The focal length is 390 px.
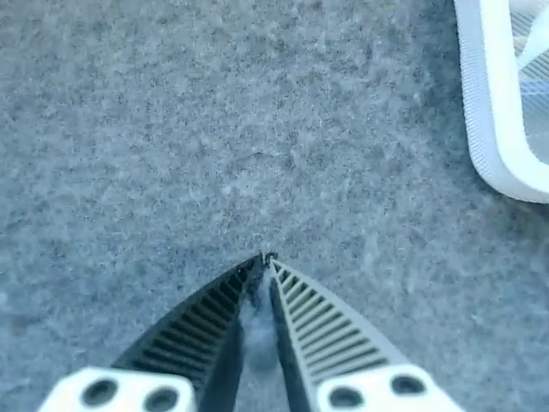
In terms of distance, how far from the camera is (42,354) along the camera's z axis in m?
0.15

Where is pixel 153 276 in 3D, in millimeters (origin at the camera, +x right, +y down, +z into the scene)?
(-48, 28, 155)

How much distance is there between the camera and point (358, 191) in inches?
6.17

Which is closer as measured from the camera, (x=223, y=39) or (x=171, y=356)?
(x=171, y=356)

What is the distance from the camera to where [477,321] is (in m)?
0.14

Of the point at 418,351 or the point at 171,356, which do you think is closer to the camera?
the point at 171,356

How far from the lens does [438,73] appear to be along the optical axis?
167 millimetres

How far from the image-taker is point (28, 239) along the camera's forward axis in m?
0.16

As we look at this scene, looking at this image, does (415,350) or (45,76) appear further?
(45,76)

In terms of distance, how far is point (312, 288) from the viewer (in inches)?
4.44

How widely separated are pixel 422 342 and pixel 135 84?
162 millimetres

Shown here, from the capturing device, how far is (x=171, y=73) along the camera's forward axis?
178 mm

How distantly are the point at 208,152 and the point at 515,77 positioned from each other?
0.12 metres

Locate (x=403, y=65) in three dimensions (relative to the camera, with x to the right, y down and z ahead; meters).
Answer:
(0.056, -0.062, 0.170)

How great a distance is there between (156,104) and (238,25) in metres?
0.05

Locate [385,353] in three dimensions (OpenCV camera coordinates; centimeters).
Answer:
(2.5, 3.2, 8.6)

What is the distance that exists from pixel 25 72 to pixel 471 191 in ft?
0.68

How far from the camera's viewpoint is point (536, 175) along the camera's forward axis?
0.13 m

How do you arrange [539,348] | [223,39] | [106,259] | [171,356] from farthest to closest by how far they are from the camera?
[223,39]
[106,259]
[539,348]
[171,356]

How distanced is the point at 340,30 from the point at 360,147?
5.8cm

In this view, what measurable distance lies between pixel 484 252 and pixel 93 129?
17.0 centimetres

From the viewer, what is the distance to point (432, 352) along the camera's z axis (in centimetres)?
14.0

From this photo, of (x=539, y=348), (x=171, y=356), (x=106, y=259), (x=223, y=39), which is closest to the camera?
(x=171, y=356)
